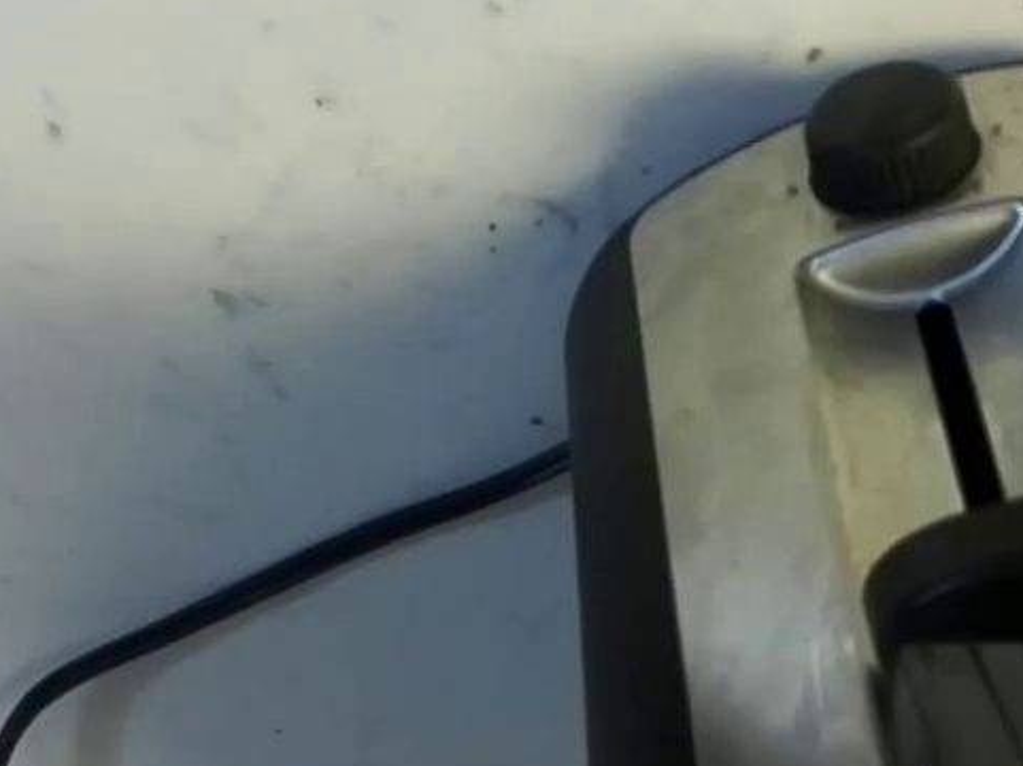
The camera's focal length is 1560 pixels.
Q: How far should the jaws open to grab the black knob at <892, 139>? Report lengths in inches. Answer in JSON.
A: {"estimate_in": 1.1}
